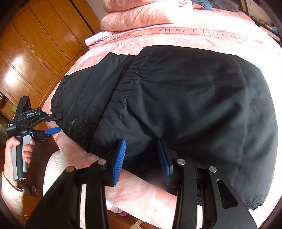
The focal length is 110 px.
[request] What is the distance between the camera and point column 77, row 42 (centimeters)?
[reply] 138.1 centimeters
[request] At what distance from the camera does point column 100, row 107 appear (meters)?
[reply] 0.186 meters
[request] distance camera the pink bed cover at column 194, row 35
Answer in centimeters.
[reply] 27.6 centimeters
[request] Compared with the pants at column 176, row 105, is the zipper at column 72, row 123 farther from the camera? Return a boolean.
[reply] true
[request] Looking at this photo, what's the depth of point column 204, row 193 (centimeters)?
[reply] 5.3 centimeters
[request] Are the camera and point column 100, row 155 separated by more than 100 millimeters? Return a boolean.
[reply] true
